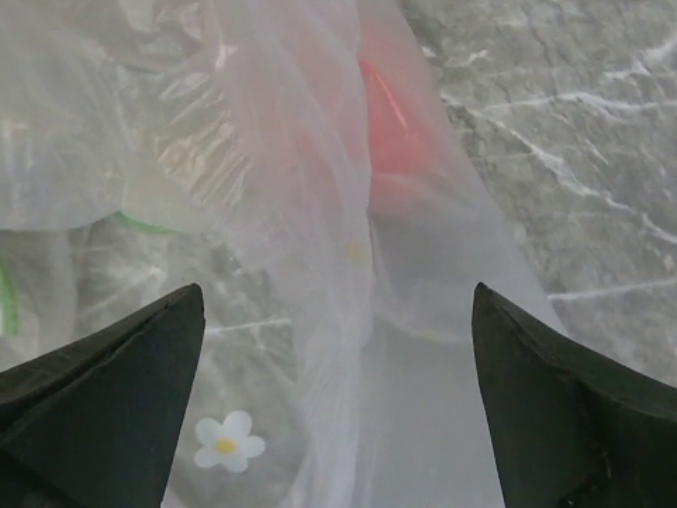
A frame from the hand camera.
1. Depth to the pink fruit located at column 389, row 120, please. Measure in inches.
10.1 in
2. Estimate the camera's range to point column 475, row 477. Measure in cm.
33.1 cm
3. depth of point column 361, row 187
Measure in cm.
26.8 cm
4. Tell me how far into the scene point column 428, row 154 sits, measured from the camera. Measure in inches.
10.4 in
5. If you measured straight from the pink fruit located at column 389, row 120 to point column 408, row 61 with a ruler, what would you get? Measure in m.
0.028 m
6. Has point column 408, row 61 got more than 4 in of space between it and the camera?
yep
